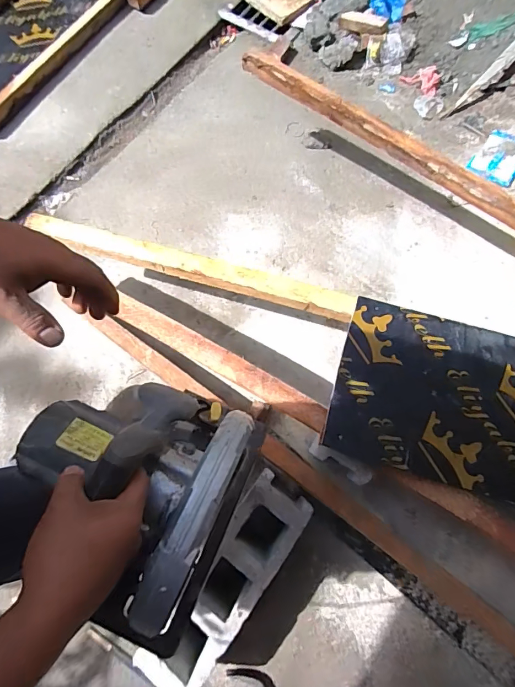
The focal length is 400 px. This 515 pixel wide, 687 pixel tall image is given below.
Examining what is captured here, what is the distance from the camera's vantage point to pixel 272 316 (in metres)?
1.066

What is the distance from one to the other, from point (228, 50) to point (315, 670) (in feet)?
5.694

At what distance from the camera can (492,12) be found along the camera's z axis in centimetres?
119.0

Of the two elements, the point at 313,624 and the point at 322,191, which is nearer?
the point at 313,624

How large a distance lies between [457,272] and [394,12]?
918 mm

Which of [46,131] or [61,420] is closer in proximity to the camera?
[61,420]

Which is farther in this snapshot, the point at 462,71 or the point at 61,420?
the point at 462,71

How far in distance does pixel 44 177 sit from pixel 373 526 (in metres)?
1.291

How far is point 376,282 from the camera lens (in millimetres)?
1074

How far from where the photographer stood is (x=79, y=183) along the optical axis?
121.6 cm

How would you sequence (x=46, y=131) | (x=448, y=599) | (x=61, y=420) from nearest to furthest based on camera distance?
1. (x=61, y=420)
2. (x=448, y=599)
3. (x=46, y=131)

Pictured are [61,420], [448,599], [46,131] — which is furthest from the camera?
[46,131]

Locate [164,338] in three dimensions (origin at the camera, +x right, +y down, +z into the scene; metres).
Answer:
(-0.188, -0.012, 0.826)

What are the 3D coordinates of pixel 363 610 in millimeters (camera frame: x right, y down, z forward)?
(230, 572, 898)

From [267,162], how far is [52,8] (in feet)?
3.181

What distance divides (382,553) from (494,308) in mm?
669

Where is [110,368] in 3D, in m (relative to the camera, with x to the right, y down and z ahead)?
(-0.374, 0.059, 1.055)

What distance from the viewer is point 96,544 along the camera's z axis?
1.086ft

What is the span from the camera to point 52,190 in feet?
3.969

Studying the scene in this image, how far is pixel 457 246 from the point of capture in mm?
1095

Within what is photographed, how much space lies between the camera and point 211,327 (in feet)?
3.569

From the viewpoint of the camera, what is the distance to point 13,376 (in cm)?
106.8

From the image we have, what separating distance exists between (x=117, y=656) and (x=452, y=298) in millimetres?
1135
